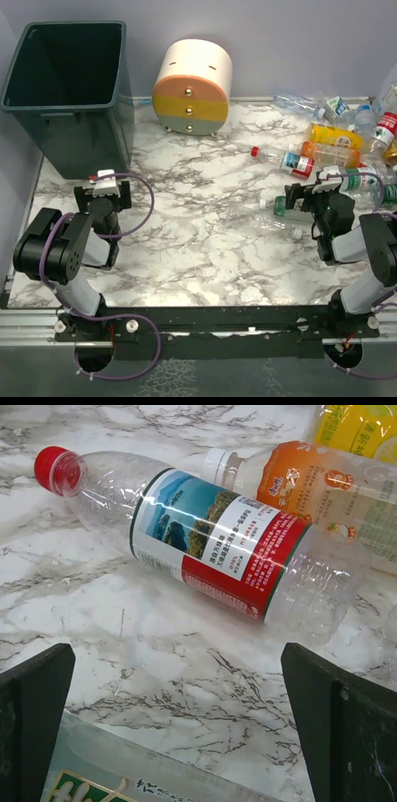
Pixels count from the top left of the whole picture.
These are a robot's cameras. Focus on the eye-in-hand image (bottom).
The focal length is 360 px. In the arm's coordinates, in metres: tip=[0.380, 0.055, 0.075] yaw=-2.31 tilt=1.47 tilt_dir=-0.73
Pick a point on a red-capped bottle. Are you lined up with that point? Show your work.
Red-capped bottle: at (210, 537)
Where the gripper would land, going straight down: (181, 701)
Offset right in the picture ≈ 0.018 m
Offset up in the picture ≈ 0.066 m
Picture right, in the arm's axes = (cos(yaw), sin(yaw)) = (cos(-2.31), sin(-2.31)) = (-0.674, -0.739)
Picture up, in the arm's axes = (-sin(yaw), cos(yaw)) = (0.739, -0.674)
Move = offset right · picture right + offset up · picture up = 0.018 · (-0.674, -0.739) + 0.066 · (0.739, -0.674) = (0.037, -0.058) m
Target = tip + move = (0.380, 0.055) + (0.037, -0.058) = (0.417, -0.003) m
Distance to move = √(0.037² + (-0.058)²) = 0.069 m
Lined up (within 0.02 m)? 0.069 ≥ 0.02, so no
